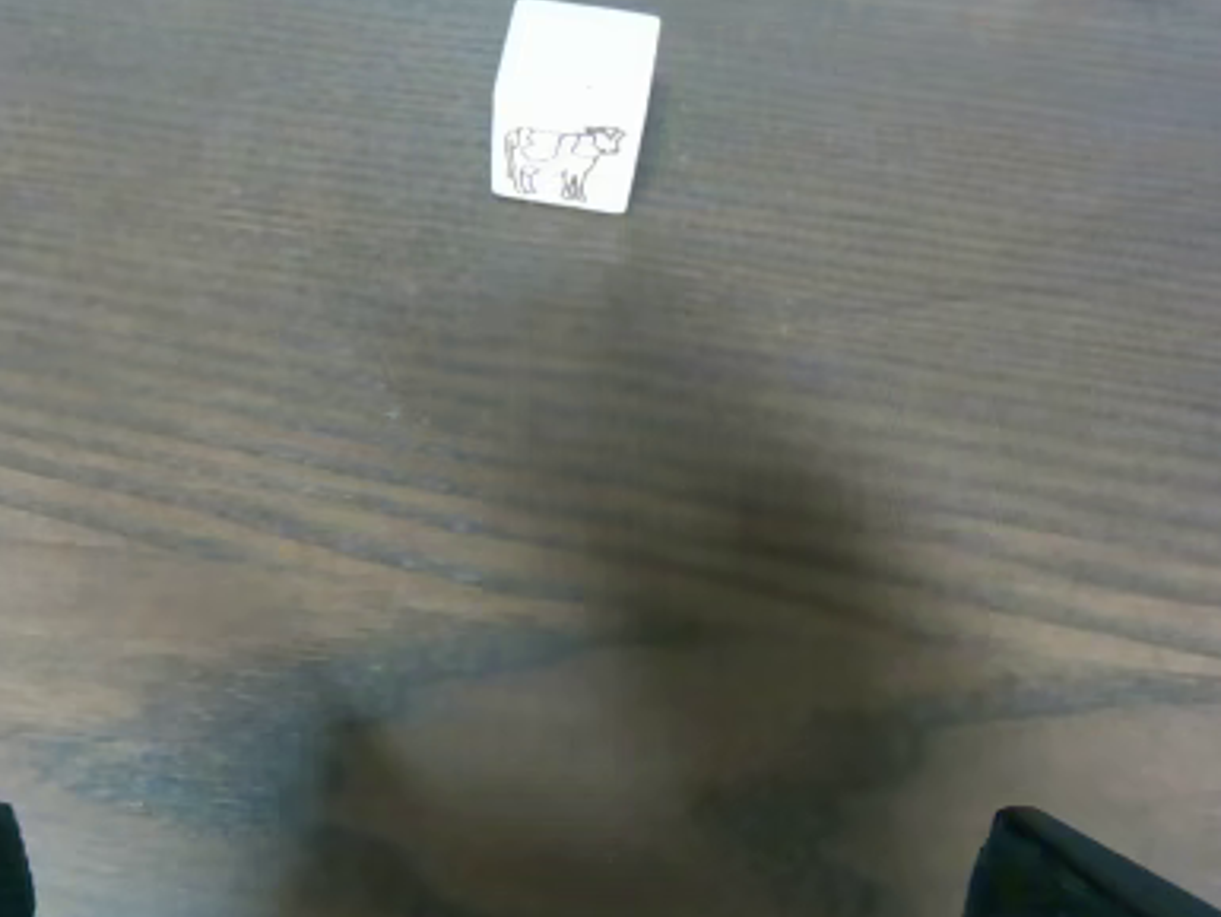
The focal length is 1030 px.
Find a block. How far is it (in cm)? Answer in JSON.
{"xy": [578, 49], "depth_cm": 21.0}
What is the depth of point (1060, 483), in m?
0.20
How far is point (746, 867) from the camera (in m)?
0.17
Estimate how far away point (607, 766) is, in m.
0.18
